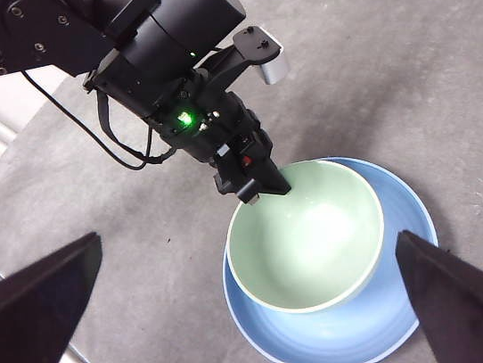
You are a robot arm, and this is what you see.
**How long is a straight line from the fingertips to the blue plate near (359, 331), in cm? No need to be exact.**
26 cm.

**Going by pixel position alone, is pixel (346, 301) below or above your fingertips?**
Below.

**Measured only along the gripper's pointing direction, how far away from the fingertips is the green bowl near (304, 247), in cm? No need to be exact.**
21 cm.

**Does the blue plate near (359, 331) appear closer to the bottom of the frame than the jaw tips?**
Yes.

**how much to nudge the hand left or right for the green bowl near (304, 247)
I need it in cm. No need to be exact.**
Right by 5 cm.

